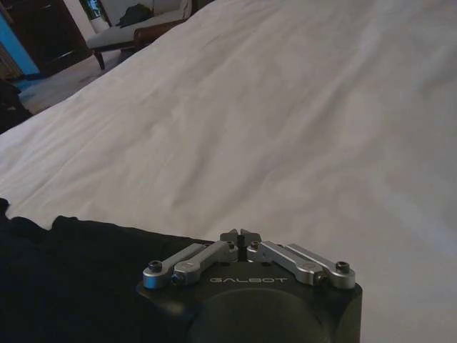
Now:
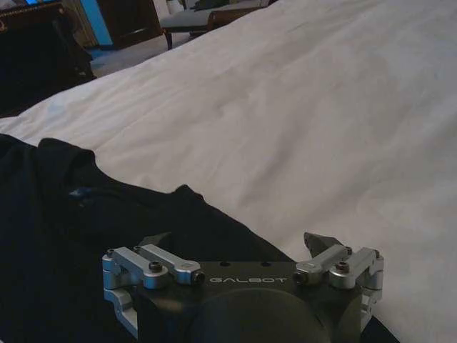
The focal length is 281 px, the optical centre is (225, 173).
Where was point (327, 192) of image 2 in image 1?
[236, 184]
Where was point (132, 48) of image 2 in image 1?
[62, 73]
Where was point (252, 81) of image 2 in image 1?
[174, 100]
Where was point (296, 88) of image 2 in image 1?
[211, 101]
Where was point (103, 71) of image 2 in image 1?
[34, 102]
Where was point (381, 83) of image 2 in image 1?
[276, 86]
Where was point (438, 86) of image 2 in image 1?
[315, 83]
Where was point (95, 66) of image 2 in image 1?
[24, 97]
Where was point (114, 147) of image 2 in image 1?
[59, 182]
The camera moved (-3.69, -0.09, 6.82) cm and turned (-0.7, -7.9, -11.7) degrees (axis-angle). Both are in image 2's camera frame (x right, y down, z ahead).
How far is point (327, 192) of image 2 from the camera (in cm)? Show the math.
Same point in image 1: (236, 184)
Lens distortion: small
Corrected for the turn = (236, 184) rotated by (0.7, 7.9, 11.7) degrees = (273, 187)
Parallax in x = 273 − 327 = -54 px
Pixels from centre = 273 − 225 = 48 px
Depth = (focal length × move right − pixels from centre × move ahead) / parallax = (281 × (-3.69) − 48 × 6.82) / (-54) = (-1036.89 − 327.36) / (-54) = -1364.25 / (-54) = 25.3 cm
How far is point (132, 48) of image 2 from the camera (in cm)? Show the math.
Same point in image 1: (62, 73)
Lens distortion: small
Corrected for the turn = (62, 73) rotated by (0.7, 7.9, 11.7) degrees = (131, 50)
Parallax in y = 50 − 48 = 2 px, too small to triangulate
Depth by eye ≈ 418.0 cm
